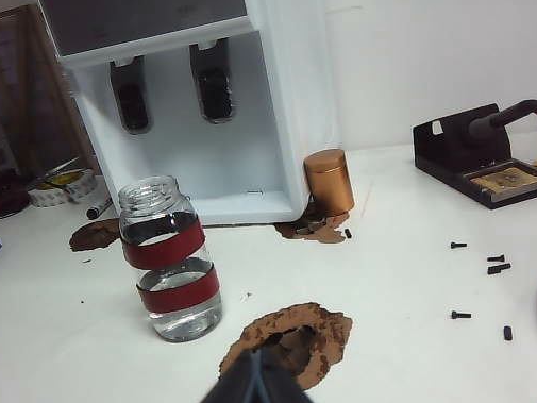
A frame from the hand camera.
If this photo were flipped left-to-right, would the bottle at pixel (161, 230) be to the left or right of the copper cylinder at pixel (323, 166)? right
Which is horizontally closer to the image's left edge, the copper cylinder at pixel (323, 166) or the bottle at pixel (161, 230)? the bottle
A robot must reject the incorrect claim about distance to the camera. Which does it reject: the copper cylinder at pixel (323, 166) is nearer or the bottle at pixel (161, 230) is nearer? the copper cylinder is nearer
